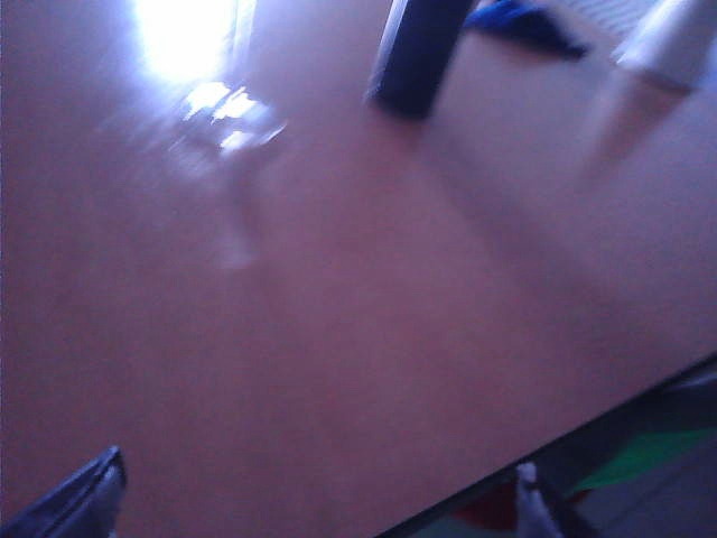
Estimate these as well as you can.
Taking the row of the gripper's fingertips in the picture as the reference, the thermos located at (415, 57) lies above it.
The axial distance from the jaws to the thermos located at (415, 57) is 43 cm.
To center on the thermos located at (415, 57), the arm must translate right.
